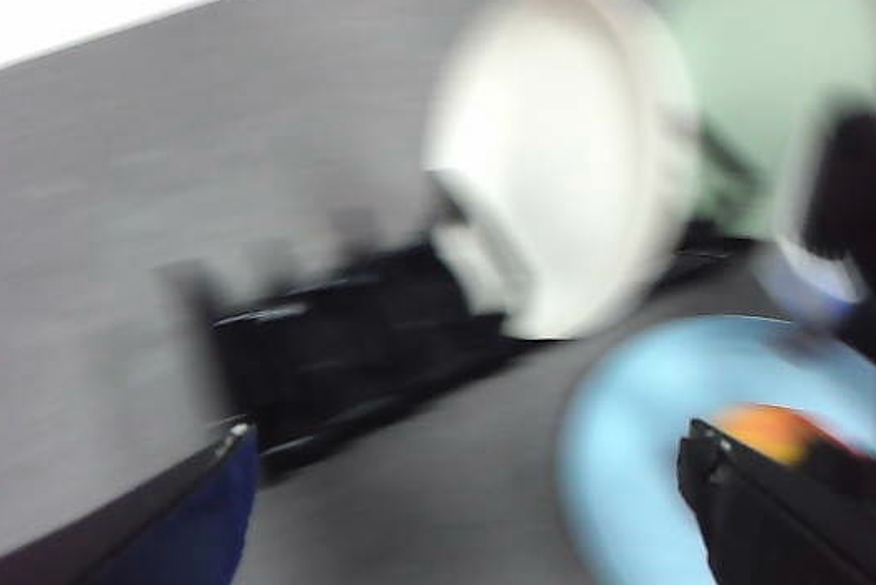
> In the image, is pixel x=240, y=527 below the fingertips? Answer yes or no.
yes
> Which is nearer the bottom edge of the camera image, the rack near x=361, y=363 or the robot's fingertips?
the robot's fingertips
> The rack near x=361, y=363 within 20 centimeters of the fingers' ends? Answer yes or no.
no
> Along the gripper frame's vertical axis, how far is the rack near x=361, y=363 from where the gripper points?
down by 13.2 centimeters
